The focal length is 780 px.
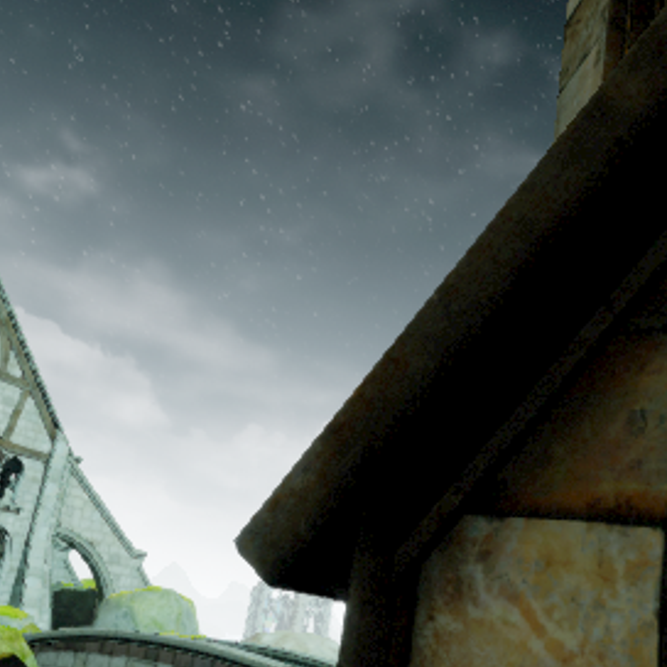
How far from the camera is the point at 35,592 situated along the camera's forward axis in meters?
28.8

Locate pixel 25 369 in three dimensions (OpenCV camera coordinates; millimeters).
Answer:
(-11118, 1571, 30290)

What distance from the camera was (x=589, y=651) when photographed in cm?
98

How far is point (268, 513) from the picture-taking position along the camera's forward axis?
4.18ft

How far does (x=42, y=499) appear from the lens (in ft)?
98.5

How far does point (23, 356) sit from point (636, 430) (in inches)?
1239

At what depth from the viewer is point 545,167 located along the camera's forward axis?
123 centimetres

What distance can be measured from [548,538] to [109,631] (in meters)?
21.1

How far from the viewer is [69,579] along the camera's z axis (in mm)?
36136

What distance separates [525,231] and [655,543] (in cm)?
50

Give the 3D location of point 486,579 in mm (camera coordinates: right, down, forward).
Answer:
(229, 368, 1107)

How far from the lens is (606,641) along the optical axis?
973 millimetres

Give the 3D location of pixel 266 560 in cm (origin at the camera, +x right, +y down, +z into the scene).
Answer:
(-10, 37, 124)

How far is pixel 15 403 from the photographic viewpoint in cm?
2988

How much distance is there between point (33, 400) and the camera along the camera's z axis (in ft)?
99.8
